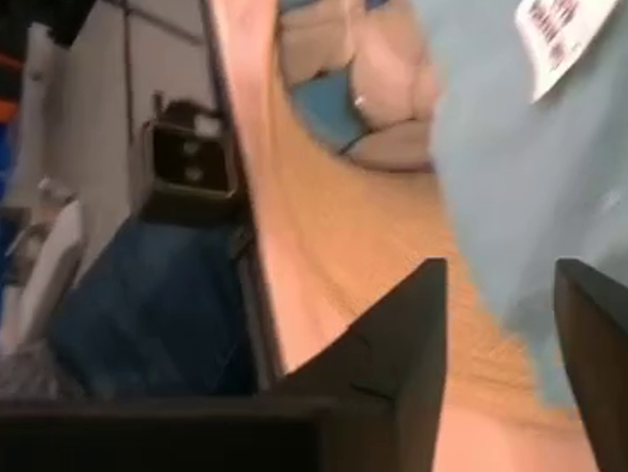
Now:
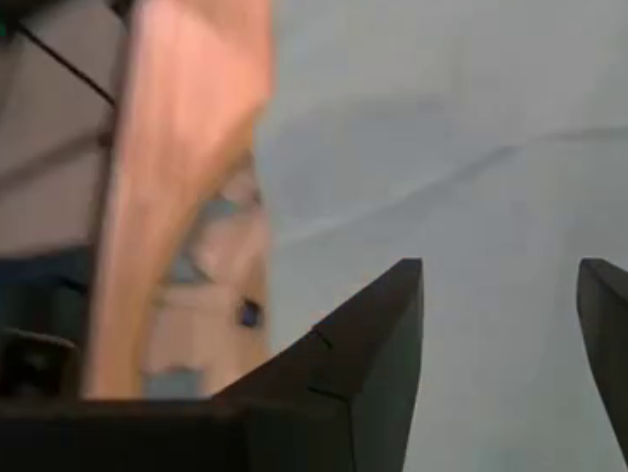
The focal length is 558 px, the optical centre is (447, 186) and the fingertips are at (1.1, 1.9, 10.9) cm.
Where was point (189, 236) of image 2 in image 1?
out of view
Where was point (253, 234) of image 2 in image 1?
out of view
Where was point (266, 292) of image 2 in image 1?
out of view
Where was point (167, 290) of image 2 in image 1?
[285, 14]
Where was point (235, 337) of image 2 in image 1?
[369, 25]
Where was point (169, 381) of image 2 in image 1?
[313, 89]
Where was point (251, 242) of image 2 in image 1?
out of view
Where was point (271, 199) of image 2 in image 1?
out of view
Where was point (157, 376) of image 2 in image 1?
[300, 87]
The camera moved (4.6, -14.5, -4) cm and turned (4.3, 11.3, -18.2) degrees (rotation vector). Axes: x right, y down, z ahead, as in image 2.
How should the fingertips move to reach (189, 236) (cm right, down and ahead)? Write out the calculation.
Match in image 1: out of view, so can't triangulate
Estimated depth ≈ 30.4 cm
Right of the camera = (x - centre x) × depth / focal length = (189 - 447) × 30.4 / 558 = -14.1 cm
Down from the camera = (y - centre y) × depth / focal length = (236 - 186) × 30.4 / 558 = 2.7 cm
Offset = (right, down, depth) - fingertips = (-14.1, 2.7, 30.4) - (1.1, 1.9, 10.9) = (-15.2, 0.8, 19.5) cm
Between the fingers? no
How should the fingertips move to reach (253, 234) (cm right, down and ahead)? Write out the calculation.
Match in image 1: out of view, so can't triangulate
Estimated depth ≈ 30.1 cm
Right of the camera = (x - centre x) × depth / focal length = (253 - 447) × 30.1 / 558 = -10.5 cm
Down from the camera = (y - centre y) × depth / focal length = (234 - 186) × 30.1 / 558 = 2.6 cm
Offset = (right, down, depth) - fingertips = (-10.5, 2.6, 30.1) - (1.1, 1.9, 10.9) = (-11.6, 0.7, 19.2) cm
Between the fingers? no
